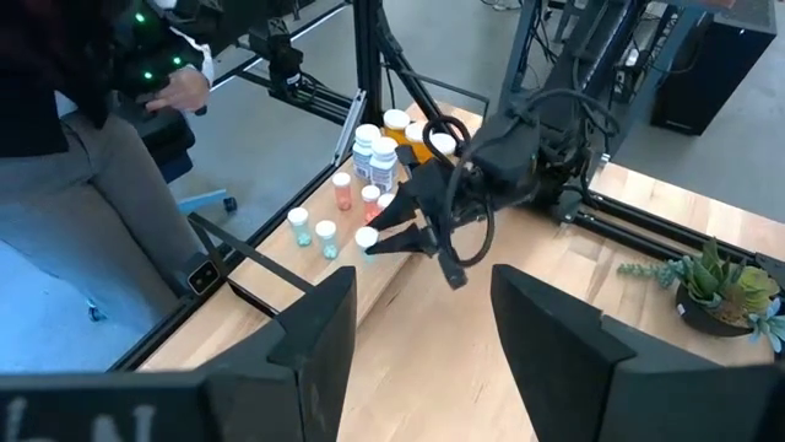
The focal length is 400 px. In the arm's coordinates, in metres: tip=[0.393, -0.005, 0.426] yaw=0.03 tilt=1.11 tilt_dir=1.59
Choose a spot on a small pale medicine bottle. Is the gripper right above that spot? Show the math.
Small pale medicine bottle: pixel (325, 227)
Spot straight below the gripper: below the picture
Gap right in the picture ≈ -0.092 m
Gap up in the picture ≈ 0.298 m
Picture right, in the arm's axes = (cos(yaw), sin(yaw)) = (cos(0.03), sin(0.03)) = (1.000, 0.030)
Picture up, in the arm's axes = (-sin(yaw), cos(yaw)) = (-0.030, 1.000)
Move = gap right × picture right + gap up × picture up = -0.092 × (1.000, 0.030) + 0.298 × (-0.030, 1.000) = (-0.101, 0.295) m
Target = tip + move = (0.393, -0.005) + (-0.101, 0.295) = (0.292, 0.290) m
Distance to move = √((-0.101)² + 0.295²) = 0.312 m
Lined up (within 0.02 m)? 0.312 ≥ 0.02, so no
